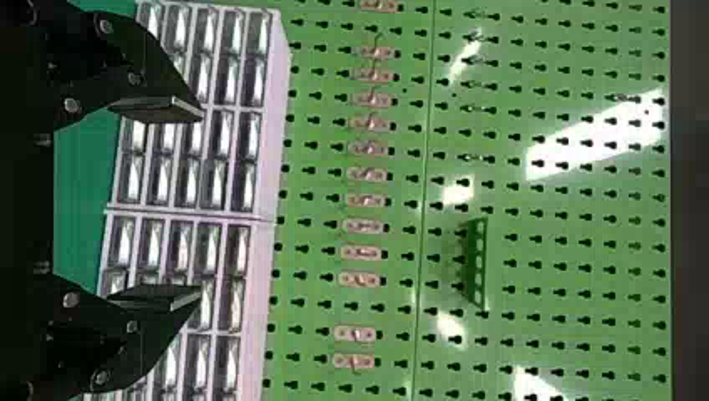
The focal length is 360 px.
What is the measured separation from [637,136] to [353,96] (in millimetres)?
578

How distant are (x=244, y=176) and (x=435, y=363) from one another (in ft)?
1.56

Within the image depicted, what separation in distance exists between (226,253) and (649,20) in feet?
3.10

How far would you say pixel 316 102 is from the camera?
70.4 centimetres

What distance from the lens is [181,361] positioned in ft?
1.65

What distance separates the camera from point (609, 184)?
70.9cm

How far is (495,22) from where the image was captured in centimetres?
73.1

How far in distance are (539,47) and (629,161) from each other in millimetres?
292

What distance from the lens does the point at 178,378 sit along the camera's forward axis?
50.0 centimetres

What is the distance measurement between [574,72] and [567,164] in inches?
7.50

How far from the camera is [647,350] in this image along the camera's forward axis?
0.68 m

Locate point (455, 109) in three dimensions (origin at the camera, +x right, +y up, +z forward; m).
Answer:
(0.196, 0.187, 0.712)

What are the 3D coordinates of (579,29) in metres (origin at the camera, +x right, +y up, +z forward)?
(0.460, 0.361, 0.736)

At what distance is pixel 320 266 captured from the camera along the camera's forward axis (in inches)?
26.62

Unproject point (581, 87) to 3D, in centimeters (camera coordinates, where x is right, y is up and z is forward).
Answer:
(45.5, 23.6, 72.5)

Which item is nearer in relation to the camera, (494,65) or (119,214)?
(119,214)

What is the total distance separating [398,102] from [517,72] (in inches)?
9.88

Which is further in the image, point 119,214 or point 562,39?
point 562,39

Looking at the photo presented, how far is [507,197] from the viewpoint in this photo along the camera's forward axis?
27.55 inches

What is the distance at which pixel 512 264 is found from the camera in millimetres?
714
